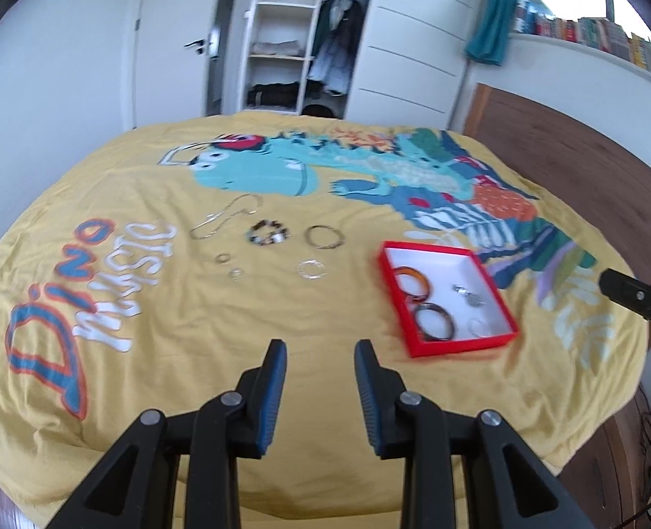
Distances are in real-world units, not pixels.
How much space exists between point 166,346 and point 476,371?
1.337ft

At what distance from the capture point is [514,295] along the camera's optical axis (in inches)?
18.27

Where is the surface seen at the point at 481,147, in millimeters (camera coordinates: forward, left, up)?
(1035, -723, 550)

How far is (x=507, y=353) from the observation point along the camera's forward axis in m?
0.358

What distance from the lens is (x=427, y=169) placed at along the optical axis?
929 millimetres

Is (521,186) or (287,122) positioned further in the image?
(287,122)

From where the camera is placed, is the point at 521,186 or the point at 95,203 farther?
the point at 521,186

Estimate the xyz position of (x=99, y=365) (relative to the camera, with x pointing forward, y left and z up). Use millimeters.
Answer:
(222, 266, -116)

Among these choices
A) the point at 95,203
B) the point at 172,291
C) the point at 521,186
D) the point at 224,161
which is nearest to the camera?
the point at 172,291

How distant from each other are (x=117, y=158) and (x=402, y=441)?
102.7 centimetres

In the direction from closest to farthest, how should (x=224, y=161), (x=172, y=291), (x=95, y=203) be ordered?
(x=172, y=291)
(x=95, y=203)
(x=224, y=161)

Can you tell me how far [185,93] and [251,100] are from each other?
545mm

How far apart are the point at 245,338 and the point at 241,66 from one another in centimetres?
159.6

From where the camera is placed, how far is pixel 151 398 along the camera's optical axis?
0.725 feet

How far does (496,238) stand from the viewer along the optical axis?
622mm

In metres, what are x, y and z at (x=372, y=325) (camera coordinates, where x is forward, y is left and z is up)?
(0.366, -0.065, -0.084)

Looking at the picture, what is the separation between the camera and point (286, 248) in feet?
1.519

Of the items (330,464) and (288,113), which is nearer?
(330,464)

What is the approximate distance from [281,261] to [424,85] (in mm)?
1699

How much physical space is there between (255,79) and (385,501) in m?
2.158

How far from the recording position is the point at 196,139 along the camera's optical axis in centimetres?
84.1

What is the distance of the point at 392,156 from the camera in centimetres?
95.5

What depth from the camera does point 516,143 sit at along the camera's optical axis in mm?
1043
